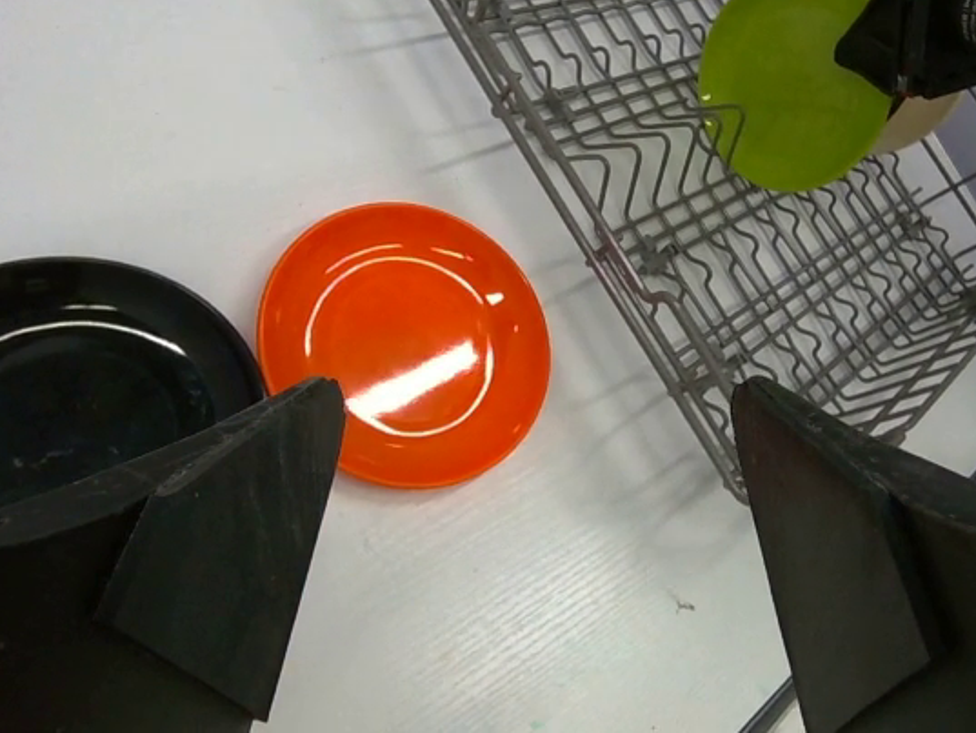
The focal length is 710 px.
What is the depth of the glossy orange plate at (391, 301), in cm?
35.5
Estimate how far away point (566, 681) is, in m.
0.350
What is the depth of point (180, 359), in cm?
31.0
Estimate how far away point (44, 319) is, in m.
0.290
